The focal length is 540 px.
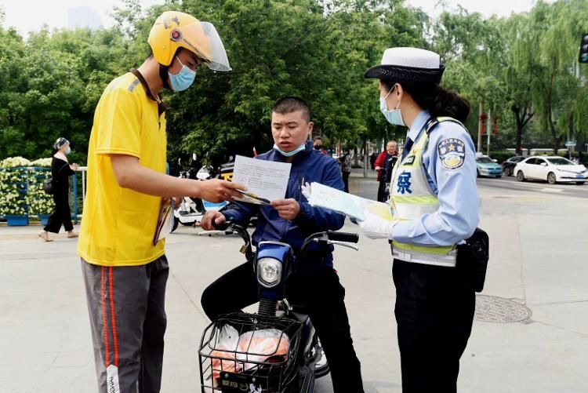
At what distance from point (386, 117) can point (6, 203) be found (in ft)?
33.6

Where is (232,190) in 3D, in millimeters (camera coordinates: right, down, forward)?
(-270, -28, 2379)

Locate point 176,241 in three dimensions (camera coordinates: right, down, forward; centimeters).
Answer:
(-197, 76, 911)

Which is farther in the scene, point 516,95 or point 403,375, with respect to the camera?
point 516,95

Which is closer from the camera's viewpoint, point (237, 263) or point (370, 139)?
point (237, 263)

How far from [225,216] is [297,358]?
93 cm

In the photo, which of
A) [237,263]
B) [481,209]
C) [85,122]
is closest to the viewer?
[237,263]

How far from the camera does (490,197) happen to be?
1816cm

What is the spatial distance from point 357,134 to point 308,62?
7.77ft

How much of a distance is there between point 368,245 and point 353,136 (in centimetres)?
619

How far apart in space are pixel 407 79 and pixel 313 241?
99 cm

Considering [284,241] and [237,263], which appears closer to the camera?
[284,241]

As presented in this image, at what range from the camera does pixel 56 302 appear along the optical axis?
5.50m

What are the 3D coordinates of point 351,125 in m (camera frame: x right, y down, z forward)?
(1.46, -1.79, 13.76)

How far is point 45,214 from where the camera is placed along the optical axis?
10789 mm

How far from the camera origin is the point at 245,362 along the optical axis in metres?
2.21

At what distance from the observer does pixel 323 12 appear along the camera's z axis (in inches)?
580

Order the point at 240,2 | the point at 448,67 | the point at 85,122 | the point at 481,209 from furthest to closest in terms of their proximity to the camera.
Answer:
the point at 448,67 > the point at 85,122 > the point at 481,209 > the point at 240,2

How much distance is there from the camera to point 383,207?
2285mm

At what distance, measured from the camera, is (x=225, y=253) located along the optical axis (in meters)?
7.99

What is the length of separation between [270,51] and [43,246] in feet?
22.6

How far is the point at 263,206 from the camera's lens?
121 inches

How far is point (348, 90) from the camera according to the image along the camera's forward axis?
1407cm
